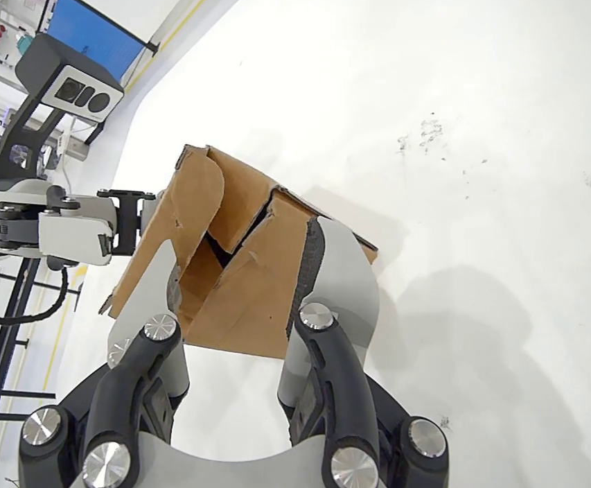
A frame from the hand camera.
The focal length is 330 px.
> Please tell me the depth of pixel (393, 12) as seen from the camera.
Approximately 23.0 cm.
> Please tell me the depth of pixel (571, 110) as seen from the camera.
Approximately 14.4 cm.
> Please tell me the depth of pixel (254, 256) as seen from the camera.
Approximately 13.4 cm.
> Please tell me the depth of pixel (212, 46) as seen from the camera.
Approximately 45.2 cm.
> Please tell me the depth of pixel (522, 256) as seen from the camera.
Approximately 14.1 cm.
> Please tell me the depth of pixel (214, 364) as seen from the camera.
Approximately 24.5 cm.
